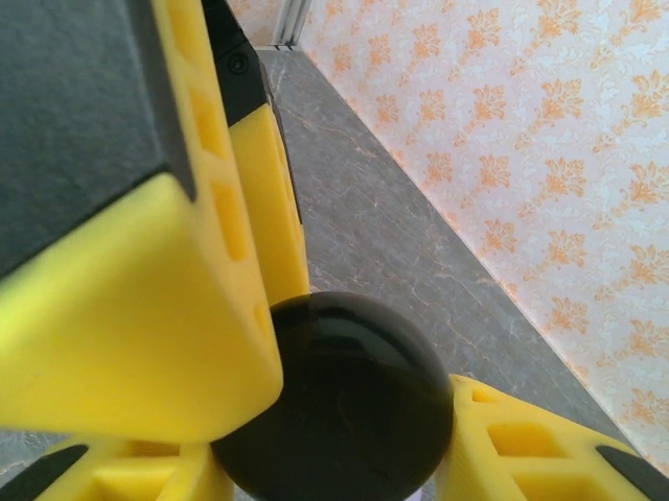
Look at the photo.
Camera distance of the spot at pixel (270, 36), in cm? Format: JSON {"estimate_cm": 81.4}
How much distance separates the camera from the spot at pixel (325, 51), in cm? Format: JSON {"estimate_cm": 77.4}
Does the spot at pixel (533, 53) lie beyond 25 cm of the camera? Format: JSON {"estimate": true}
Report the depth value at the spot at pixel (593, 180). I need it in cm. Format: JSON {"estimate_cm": 49.0}
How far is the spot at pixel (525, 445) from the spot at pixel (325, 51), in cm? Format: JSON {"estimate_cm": 81.6}
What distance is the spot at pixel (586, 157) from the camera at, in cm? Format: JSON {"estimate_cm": 48.9}
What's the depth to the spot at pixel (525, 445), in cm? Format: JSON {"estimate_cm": 6.8}
